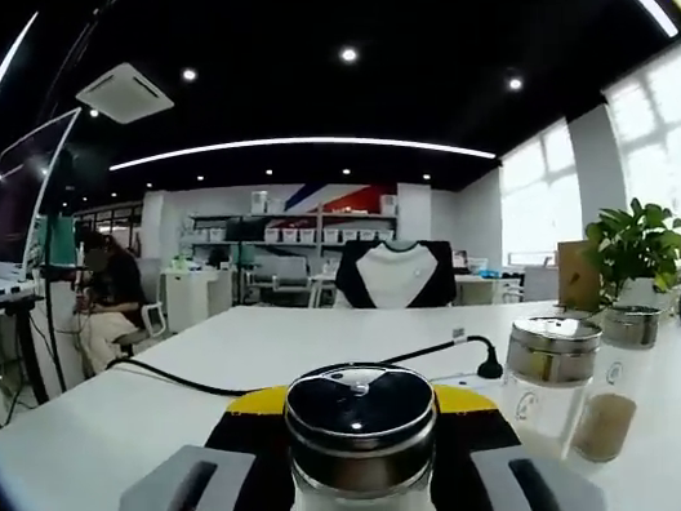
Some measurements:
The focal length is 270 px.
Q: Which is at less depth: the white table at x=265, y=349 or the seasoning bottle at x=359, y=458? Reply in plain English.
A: The seasoning bottle is the nearer one.
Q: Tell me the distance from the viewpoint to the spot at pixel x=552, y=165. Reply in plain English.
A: Depth: 2.43 m.
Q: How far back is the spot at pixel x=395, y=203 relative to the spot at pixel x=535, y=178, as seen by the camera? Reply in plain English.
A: 2.26 m more distance.
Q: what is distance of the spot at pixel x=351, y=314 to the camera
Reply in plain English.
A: Approximately 0.81 m.
